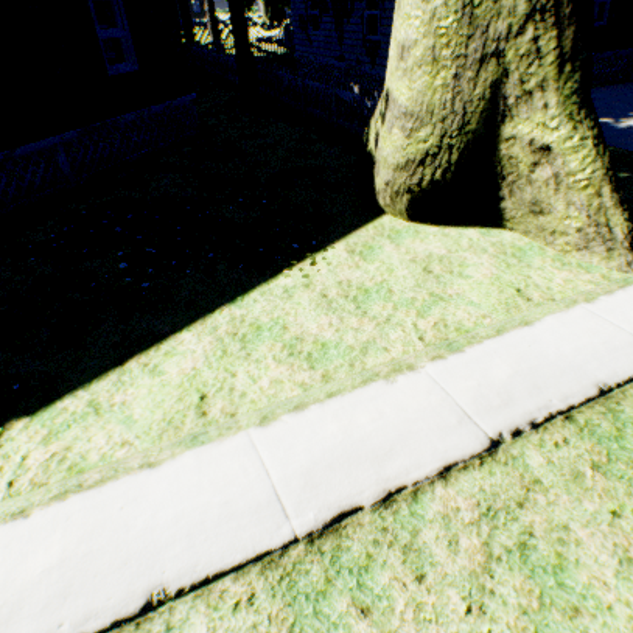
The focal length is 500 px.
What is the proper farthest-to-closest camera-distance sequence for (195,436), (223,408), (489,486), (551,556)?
(223,408), (195,436), (489,486), (551,556)

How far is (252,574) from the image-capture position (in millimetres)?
3358

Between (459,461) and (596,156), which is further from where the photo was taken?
(596,156)

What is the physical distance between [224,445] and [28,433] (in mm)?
1940

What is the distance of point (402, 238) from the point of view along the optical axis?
25.3ft

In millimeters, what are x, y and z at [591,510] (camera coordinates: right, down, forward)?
(1967, 1385, 3430)

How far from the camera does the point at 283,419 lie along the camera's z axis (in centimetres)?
453

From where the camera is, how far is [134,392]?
17.1 ft

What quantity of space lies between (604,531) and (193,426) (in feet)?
11.2

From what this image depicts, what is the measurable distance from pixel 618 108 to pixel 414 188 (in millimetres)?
10873

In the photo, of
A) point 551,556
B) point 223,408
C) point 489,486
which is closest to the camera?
point 551,556

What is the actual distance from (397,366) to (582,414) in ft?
5.68

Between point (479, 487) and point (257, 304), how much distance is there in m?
3.68

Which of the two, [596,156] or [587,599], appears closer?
[587,599]

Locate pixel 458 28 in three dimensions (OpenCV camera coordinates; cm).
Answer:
(198, -402, 669)

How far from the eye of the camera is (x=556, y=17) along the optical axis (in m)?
6.14

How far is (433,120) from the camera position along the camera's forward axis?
734 centimetres

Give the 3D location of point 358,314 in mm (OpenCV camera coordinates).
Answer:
(525, -22, 6018)

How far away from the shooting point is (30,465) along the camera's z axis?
4526 mm

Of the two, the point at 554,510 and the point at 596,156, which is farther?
the point at 596,156

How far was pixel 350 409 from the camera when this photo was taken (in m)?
4.54

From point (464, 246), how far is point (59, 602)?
6.22 metres

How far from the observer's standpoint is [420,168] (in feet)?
25.1
